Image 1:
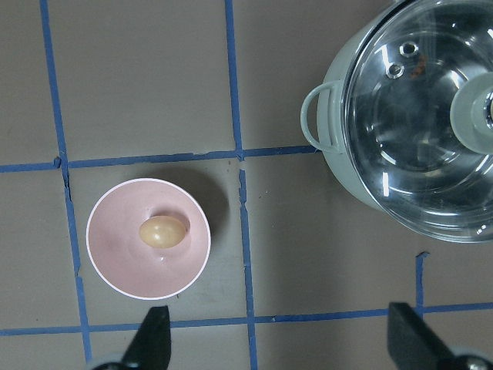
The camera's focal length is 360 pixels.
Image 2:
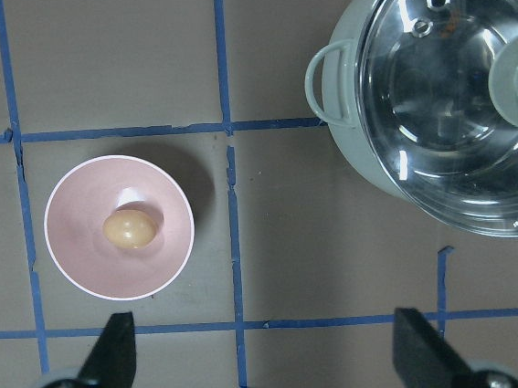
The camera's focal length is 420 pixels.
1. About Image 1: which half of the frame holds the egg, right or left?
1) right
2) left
2
